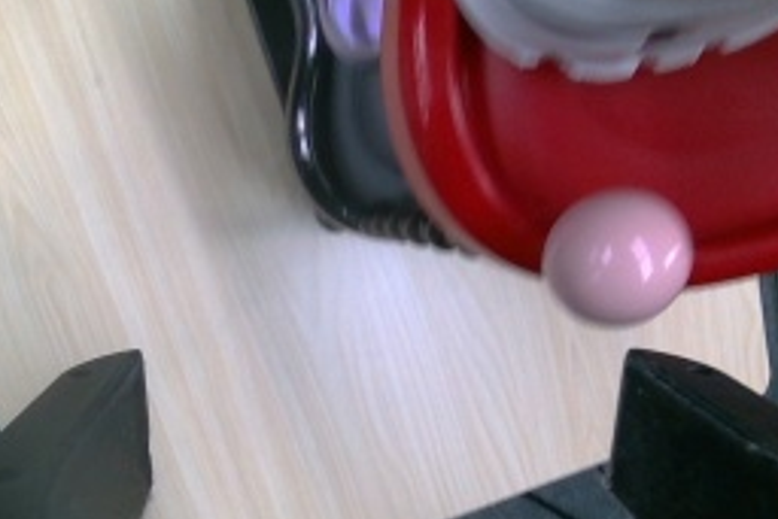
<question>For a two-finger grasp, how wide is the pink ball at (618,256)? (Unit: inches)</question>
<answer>Edge to edge, the pink ball at (618,256) spans 1.2 inches.</answer>
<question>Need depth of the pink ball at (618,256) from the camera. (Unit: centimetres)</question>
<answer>Looking through the camera, the pink ball at (618,256) is about 14.2 centimetres away.</answer>
